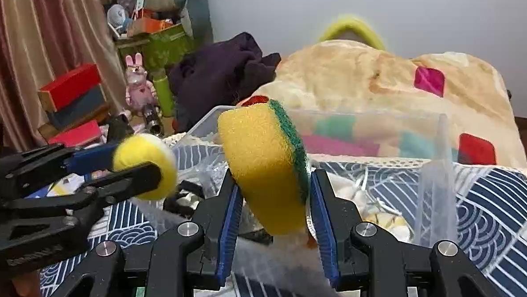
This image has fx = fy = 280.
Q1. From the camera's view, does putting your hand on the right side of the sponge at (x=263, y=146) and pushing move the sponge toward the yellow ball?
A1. yes

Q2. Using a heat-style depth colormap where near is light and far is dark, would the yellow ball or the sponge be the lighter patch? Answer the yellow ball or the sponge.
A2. the sponge

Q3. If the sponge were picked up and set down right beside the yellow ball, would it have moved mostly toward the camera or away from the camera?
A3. away from the camera

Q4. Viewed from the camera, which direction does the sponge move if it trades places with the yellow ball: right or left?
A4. left

